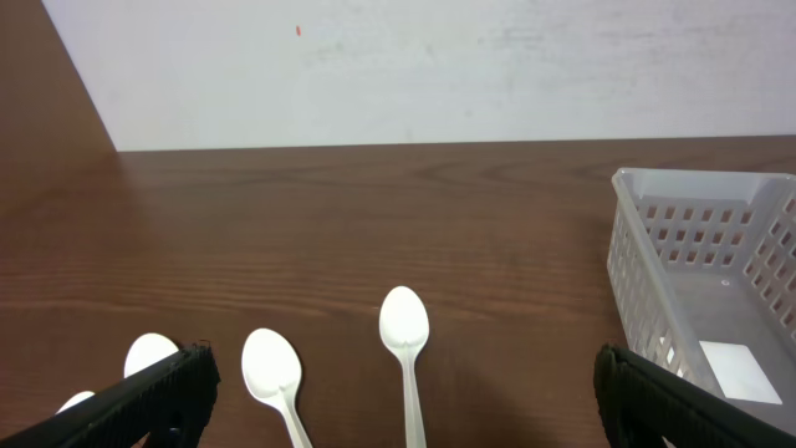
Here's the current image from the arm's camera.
> Forward distance along the gripper's axis, fingertips to the spoon @ (269, 360)?
A. 0.26 m
B. 0.15 m
C. 0.05 m
D. 0.08 m
B.
> Forward distance along the gripper's axis, fingertips to the white container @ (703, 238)?
A. 0.44 m
B. 0.23 m
B.
> Forward distance along the gripper's axis, fingertips to the white handle @ (413, 417)?
A. 0.03 m
B. 0.06 m
C. 0.02 m
D. 0.11 m
D.
> which direction should the robot hand go, and how much, to face the white handle @ (413, 417) straight on
A. right 0.01 m, down 0.15 m
B. right 0.01 m, up 0.15 m
A.
